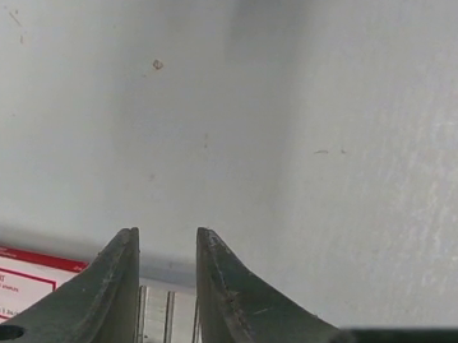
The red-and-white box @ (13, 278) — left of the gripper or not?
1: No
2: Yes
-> 2
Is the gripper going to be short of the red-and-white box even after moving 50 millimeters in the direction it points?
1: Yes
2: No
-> 2
